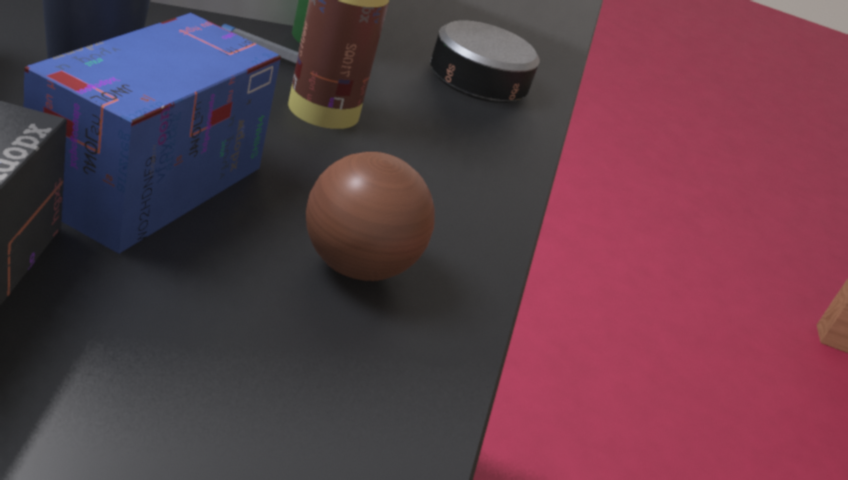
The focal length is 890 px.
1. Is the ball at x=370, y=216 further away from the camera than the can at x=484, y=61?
No.
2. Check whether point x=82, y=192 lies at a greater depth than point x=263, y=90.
No.
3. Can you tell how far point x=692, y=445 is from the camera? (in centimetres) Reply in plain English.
The depth of point x=692, y=445 is 167.9 cm.
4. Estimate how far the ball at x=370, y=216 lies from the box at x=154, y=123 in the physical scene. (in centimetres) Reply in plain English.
The actual distance between the box at x=154, y=123 and the ball at x=370, y=216 is close to 10.9 cm.
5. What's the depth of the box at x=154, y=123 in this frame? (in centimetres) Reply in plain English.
The camera sees the box at x=154, y=123 at a depth of 41.3 cm.
